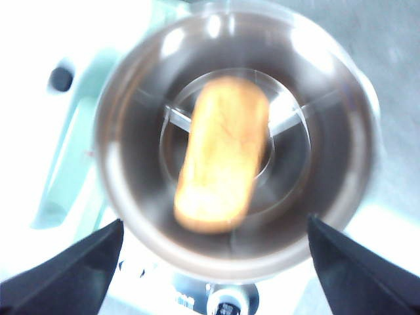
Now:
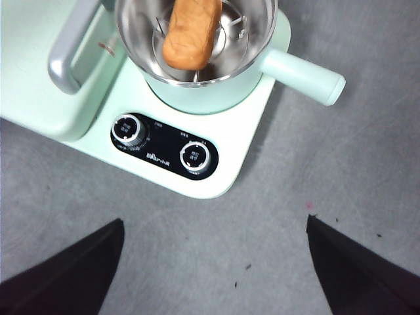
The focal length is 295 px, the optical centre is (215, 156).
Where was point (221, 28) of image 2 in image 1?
[268, 133]
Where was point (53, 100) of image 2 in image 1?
[32, 231]
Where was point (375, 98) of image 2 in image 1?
out of view
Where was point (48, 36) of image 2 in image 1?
[13, 135]
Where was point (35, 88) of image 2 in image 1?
[7, 212]
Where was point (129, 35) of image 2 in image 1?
[122, 185]
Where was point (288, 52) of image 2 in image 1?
hidden
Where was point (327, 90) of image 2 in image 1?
out of view
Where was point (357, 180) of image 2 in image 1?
out of view
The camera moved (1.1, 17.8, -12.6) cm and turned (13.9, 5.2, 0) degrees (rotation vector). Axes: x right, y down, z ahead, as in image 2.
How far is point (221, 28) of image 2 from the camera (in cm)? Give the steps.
In image 1: (268, 133)
Lens distortion: small
With the camera's turn undone = (268, 133) rotated by (-13.9, -5.2, 0) degrees = (241, 205)
Parallax in y = 205 − 28 = 177 px
Pixels from centre = 205 − 156 = 49 px
Depth = (focal length × move down − pixels from centre × move ahead) / parallax = (295 × 17.8 − 49 × (-12.6)) / 177 = (5251 − (-617.4)) / 177 = 5868.4 / 177 = 33.2 cm
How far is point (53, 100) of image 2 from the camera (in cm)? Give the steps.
In image 1: (32, 231)
Lens distortion: small
With the camera's turn undone = (32, 231) rotated by (-13.9, -5.2, 0) degrees = (-30, 323)
Parallax in y = 323 − 100 = 223 px
Pixels from centre = 323 − 156 = 167 px
Depth = (focal length × move down − pixels from centre × move ahead) / parallax = (295 × 17.8 − 167 × (-12.6)) / 223 = (5251 − (-2104.2)) / 223 = 7355.2 / 223 = 33.0 cm
